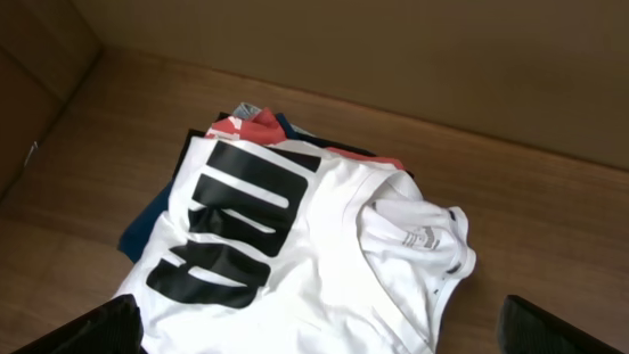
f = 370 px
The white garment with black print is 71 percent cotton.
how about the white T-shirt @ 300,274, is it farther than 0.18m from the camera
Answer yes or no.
yes

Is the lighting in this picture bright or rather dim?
Rather dim

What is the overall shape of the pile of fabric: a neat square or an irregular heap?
An irregular heap

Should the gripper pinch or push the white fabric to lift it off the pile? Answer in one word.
Pinch

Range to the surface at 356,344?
0.257m

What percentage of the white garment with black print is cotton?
The white garment with black print is 71 percent cotton.

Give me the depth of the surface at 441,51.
0.383m

